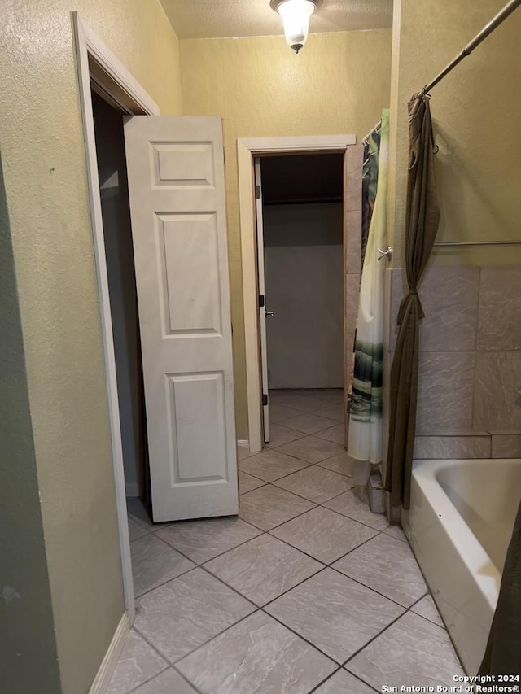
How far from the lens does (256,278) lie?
10.2 feet

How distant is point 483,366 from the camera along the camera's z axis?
7.02ft

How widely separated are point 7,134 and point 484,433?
85.3 inches

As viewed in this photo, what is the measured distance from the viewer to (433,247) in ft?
6.83

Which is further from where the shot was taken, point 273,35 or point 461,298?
point 273,35

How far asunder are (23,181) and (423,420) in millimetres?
1867

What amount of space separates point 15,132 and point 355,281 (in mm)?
2278

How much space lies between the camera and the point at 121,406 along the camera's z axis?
264 centimetres

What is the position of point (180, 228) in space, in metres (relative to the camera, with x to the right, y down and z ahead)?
(-0.37, -0.55, 2.14)

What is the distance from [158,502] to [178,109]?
2.28 m

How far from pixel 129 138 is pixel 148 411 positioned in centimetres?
126

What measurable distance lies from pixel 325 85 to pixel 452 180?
123cm

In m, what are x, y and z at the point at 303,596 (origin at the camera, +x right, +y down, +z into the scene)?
(0.17, 0.99, 1.82)

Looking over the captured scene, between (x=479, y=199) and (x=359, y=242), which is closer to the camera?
(x=479, y=199)

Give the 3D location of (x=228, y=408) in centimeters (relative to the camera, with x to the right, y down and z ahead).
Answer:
(-16, 31, 230)

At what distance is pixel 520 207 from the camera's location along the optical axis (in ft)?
6.76

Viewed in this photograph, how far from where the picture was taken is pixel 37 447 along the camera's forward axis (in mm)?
1109

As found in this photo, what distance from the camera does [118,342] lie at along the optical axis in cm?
257

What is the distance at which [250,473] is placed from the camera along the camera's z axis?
2938 millimetres

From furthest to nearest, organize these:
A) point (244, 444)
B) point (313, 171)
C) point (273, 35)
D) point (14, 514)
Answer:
point (313, 171)
point (244, 444)
point (273, 35)
point (14, 514)

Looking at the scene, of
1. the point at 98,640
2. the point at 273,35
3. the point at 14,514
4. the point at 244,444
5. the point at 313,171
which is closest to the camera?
the point at 14,514

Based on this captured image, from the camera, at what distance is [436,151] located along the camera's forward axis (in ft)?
6.62

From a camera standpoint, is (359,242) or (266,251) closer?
(359,242)
